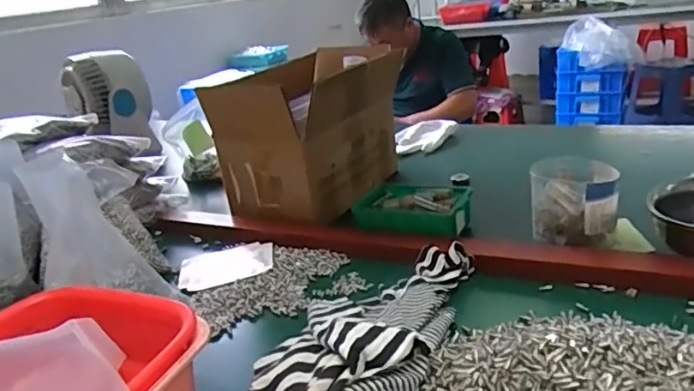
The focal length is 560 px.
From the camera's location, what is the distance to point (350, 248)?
29.10 inches

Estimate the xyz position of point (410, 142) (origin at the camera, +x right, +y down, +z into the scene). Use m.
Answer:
(0.126, -0.104, 1.105)

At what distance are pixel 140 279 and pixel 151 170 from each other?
0.373 metres

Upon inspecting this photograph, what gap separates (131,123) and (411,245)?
76.7cm

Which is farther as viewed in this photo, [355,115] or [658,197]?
[355,115]

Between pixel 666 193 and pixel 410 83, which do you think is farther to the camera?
pixel 410 83

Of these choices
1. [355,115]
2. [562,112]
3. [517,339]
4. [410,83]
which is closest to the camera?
[517,339]

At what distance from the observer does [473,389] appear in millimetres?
451

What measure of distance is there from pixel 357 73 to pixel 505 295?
37.9cm

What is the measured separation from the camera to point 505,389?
0.448 meters

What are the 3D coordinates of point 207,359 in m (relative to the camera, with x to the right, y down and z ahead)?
(-0.144, 0.169, 0.578)

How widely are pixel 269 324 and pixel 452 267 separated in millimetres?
212

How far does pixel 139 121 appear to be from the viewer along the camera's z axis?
1211 mm

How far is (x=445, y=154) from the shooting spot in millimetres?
1120

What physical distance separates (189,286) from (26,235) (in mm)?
268

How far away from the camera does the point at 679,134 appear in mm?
994

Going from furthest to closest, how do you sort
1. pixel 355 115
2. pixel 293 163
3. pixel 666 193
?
pixel 355 115, pixel 293 163, pixel 666 193

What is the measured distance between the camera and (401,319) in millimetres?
534

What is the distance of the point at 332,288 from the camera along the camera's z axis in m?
0.657

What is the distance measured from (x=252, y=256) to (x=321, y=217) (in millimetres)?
111

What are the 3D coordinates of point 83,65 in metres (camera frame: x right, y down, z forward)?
(-0.544, -0.268, 1.158)

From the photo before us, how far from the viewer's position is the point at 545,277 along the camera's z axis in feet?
2.064
